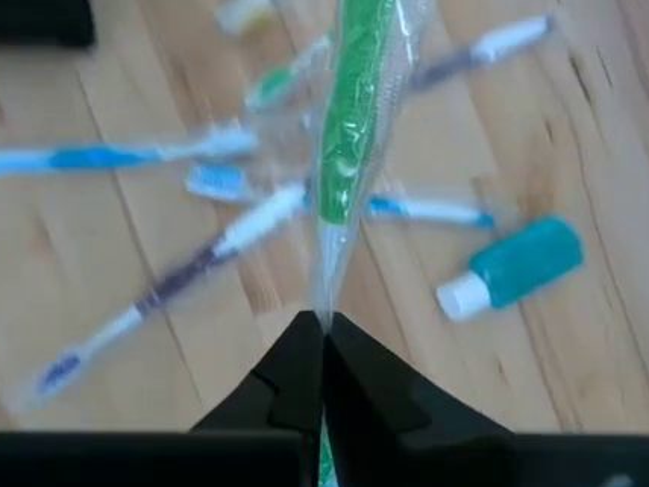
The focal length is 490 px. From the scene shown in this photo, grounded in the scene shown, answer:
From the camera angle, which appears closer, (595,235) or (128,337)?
(128,337)

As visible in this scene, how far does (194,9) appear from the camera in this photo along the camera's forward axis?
274mm

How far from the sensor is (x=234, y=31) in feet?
0.912

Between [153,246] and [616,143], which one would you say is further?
[616,143]

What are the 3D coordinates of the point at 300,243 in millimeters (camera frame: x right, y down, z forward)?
(-14, 0, 283)

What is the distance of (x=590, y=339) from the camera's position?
0.330 m

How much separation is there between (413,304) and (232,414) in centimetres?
24.7

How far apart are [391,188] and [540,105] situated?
117mm

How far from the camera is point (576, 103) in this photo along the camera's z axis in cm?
33.8

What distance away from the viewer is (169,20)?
0.270 meters

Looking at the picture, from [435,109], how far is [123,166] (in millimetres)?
188

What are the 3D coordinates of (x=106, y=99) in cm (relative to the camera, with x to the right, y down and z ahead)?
(-11.9, -7.9, 25.8)

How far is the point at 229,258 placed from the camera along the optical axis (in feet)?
0.890

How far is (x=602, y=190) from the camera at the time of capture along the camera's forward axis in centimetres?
33.9

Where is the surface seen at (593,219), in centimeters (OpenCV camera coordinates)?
(17.2, -1.6, 33.6)

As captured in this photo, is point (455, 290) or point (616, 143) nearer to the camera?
point (455, 290)

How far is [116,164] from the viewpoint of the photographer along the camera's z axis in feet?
0.844

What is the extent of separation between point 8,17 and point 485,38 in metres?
0.273

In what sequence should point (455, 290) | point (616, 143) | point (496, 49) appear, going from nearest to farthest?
point (455, 290) < point (496, 49) < point (616, 143)

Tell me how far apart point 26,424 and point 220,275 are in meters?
0.126

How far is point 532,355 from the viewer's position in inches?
12.53

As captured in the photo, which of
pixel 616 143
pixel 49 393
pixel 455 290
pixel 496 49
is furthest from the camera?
pixel 616 143

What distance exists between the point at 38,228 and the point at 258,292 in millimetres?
122
